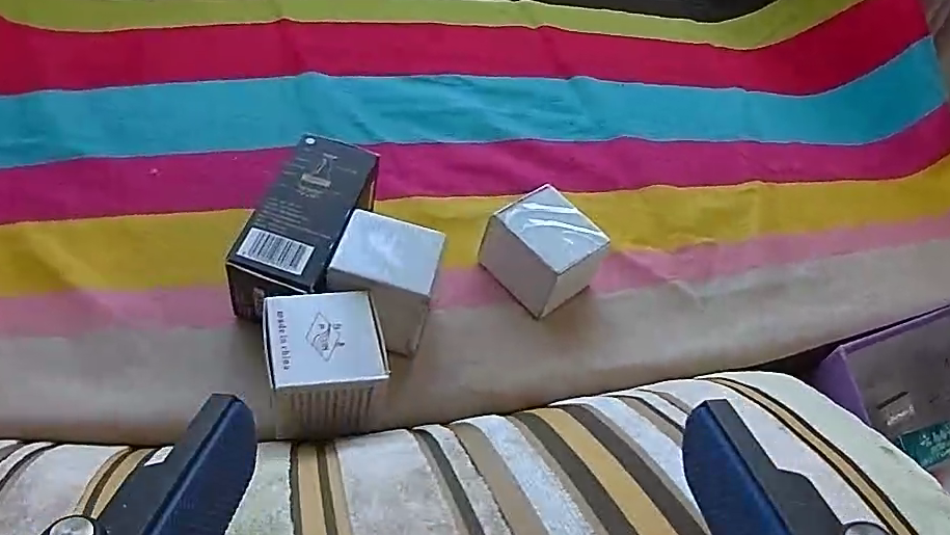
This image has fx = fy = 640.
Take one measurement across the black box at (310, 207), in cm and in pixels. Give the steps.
True size ≈ 8.9 cm
Edge pixels: (251, 321), (344, 143)
Apparent size = sqrt((344 - 251)^2 + (321 - 143)^2) = 201 px
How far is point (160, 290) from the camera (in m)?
0.26
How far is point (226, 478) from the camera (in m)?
0.10
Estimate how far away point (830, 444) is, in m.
0.20
